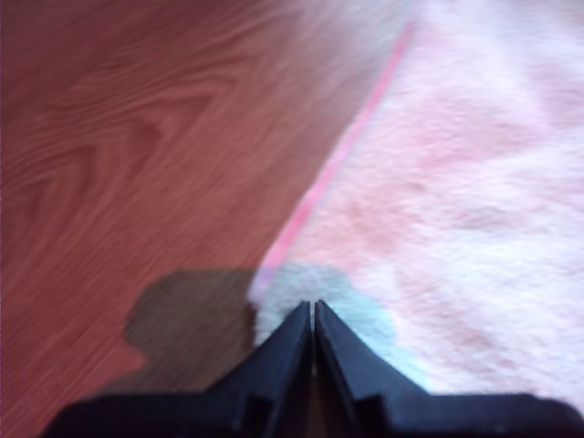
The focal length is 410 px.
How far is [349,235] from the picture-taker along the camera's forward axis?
0.510ft

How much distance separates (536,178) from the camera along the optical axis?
16.1 centimetres

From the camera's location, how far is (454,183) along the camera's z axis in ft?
0.533

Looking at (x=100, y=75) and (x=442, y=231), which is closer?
(x=442, y=231)

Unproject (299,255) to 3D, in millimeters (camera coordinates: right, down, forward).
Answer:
(1, 12, 155)

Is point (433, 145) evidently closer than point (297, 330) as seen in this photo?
No

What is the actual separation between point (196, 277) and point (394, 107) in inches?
4.50

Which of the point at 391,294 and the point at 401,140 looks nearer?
the point at 391,294

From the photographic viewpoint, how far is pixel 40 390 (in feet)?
0.472

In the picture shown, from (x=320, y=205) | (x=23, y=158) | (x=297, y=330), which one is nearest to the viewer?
(x=297, y=330)

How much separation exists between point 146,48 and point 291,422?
0.662 ft

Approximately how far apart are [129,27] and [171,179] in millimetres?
105

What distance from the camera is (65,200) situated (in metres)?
0.178

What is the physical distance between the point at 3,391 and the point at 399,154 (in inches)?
6.75

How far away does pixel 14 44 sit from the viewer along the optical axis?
0.738 feet

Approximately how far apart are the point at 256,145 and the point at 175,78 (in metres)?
0.061

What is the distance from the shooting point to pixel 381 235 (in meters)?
0.154

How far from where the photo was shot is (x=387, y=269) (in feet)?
0.484

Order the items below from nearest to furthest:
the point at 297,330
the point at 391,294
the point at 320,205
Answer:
the point at 297,330 → the point at 391,294 → the point at 320,205

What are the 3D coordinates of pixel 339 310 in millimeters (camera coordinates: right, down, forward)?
(14, 30, 142)

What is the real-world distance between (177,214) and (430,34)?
0.153m

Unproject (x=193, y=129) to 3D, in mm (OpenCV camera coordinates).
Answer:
(-49, -44, 193)

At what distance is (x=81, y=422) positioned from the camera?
0.178 feet
